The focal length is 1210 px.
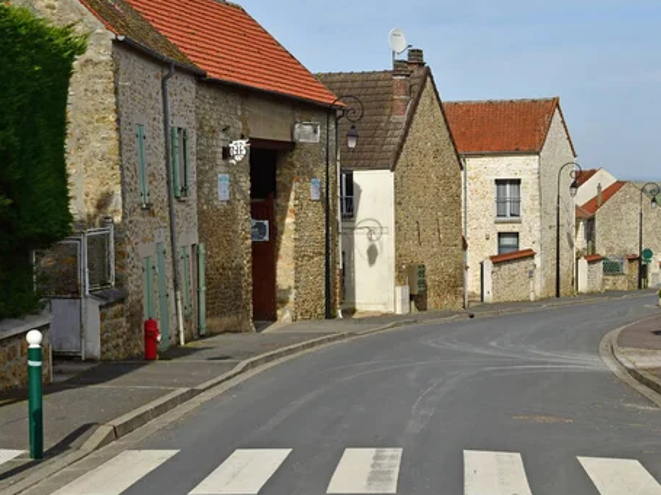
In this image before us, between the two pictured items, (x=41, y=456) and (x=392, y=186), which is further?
(x=392, y=186)

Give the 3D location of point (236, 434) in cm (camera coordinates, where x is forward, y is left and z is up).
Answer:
(1206, 94, -187)

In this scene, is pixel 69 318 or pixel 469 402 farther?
pixel 69 318

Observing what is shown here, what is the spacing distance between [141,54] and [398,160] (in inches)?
716

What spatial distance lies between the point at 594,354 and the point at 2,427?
14551 mm

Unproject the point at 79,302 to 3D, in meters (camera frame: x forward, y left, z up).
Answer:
(19.22, 3.99, -0.88)

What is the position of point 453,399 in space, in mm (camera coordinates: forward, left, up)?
(15319, -1571, -1941)

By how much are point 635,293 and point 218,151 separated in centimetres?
4134

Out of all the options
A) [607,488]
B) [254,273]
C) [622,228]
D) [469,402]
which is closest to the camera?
[607,488]

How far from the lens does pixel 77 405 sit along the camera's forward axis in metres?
13.7

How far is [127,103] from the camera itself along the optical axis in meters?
21.1

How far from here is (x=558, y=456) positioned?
10773 mm

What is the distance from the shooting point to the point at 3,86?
14.4 meters

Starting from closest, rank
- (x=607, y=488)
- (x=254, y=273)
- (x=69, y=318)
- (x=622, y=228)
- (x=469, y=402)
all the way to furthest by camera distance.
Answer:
1. (x=607, y=488)
2. (x=469, y=402)
3. (x=69, y=318)
4. (x=254, y=273)
5. (x=622, y=228)

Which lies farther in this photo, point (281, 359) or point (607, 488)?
point (281, 359)

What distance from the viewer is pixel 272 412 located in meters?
13.8

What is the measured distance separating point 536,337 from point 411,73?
15.0 meters

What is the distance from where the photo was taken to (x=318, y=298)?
3353cm

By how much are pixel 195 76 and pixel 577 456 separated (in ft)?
53.5

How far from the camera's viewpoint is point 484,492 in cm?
894

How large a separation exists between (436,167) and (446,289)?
184 inches

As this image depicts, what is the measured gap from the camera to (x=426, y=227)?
4215 centimetres

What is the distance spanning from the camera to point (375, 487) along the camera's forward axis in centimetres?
913
